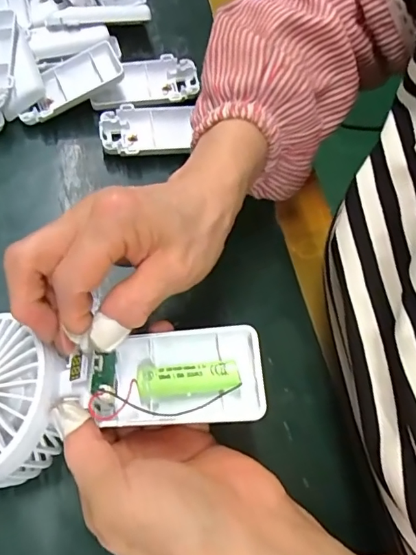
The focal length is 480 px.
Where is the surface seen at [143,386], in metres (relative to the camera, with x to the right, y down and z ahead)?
(-0.033, 0.052, 0.223)

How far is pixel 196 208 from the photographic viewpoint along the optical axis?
8.98 inches

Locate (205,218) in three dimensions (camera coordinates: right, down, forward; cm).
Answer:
(-0.4, -2.8, 23.1)

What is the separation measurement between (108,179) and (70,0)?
190 mm

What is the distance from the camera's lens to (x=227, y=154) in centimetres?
26.2

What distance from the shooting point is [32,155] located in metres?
0.38

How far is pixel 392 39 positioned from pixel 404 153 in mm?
100

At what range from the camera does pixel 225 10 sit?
0.987 ft

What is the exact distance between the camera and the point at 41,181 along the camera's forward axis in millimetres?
364

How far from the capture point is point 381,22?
11.79 inches

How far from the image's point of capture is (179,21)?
48.0cm

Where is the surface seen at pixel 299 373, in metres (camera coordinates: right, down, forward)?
(0.055, 0.062, 0.316)

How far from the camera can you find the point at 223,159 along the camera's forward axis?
0.26 meters

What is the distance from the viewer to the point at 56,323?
0.22 metres
